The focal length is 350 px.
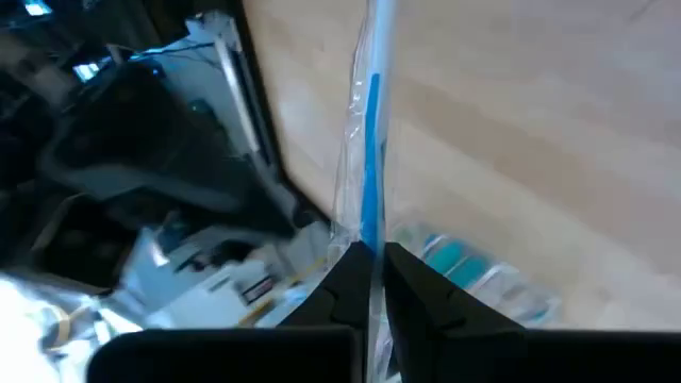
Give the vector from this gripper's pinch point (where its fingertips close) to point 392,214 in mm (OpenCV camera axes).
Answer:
(53, 6, 336)

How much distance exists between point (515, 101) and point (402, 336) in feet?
0.665

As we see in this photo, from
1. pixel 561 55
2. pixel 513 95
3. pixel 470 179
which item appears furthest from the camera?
pixel 470 179

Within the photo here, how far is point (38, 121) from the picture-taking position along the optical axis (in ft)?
0.454

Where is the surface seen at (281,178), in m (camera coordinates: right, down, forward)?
(-0.130, -0.035, 0.724)

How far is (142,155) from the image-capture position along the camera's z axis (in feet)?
0.460

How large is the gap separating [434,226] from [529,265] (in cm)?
10.9

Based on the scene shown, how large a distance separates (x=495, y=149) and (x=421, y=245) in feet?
0.623

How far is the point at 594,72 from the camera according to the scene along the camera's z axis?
0.184m

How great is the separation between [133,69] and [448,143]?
0.780 feet

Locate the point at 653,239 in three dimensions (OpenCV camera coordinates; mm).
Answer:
(184, 27, 202)

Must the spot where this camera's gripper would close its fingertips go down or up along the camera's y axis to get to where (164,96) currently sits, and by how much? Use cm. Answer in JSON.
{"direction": "up", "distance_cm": 6.1}

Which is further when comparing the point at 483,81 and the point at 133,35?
the point at 133,35

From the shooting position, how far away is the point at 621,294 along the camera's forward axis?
237 millimetres

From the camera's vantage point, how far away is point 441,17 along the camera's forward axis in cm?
24.3

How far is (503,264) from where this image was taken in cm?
32.1

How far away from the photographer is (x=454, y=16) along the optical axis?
0.234 metres

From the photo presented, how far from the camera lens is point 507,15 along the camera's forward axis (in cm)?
20.6

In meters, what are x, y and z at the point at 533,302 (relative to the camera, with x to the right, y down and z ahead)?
(0.174, 0.099, 0.313)

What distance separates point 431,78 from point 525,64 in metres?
0.080

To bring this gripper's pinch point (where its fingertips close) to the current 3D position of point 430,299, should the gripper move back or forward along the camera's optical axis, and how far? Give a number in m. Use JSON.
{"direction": "back", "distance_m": 0.040}

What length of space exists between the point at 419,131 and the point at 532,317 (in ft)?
0.673

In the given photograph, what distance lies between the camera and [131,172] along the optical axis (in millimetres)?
139

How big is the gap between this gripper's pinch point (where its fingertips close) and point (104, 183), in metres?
0.113

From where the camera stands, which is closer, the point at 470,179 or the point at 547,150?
the point at 547,150

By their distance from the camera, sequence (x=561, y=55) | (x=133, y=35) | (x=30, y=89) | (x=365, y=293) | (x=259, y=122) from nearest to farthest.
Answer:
(x=365, y=293), (x=30, y=89), (x=561, y=55), (x=133, y=35), (x=259, y=122)
